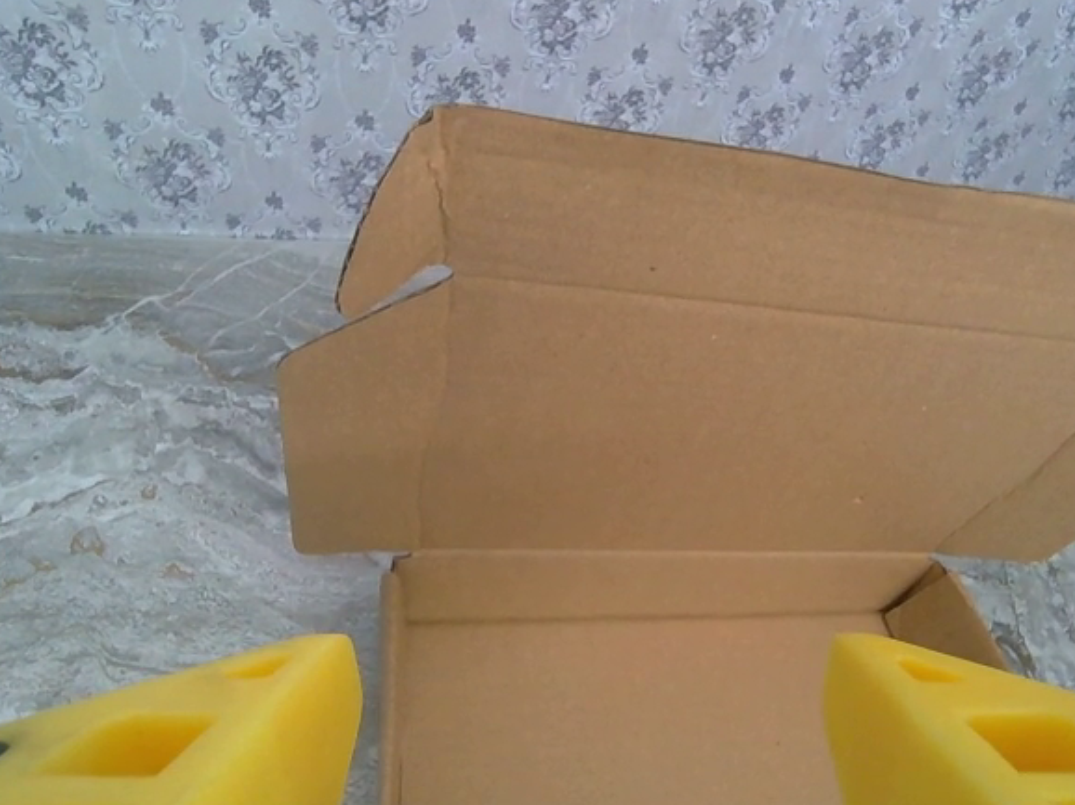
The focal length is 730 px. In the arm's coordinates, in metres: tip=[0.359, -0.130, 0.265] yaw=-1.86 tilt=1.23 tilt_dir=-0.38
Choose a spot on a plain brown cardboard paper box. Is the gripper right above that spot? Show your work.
Plain brown cardboard paper box: pixel (692, 413)
Where the gripper would land: below the picture
Offset right in the picture: about 0.060 m
Offset up in the picture: about 0.137 m
Picture right, in the arm's axes = (cos(yaw), sin(yaw)) = (cos(-1.86), sin(-1.86)) = (-0.285, -0.958)
Picture up, in the arm's axes = (-sin(yaw), cos(yaw)) = (0.958, -0.285)
Move = offset right * picture right + offset up * picture up = 0.060 * (-0.285, -0.958) + 0.137 * (0.958, -0.285) = (0.114, -0.097) m
New position = tip + move = (0.359, -0.130) + (0.114, -0.097) = (0.473, -0.227) m
Distance to move = sqrt(0.114^2 + (-0.097)^2) = 0.150 m
Lined up (within 0.02 m)? 0.150 >= 0.02, so no
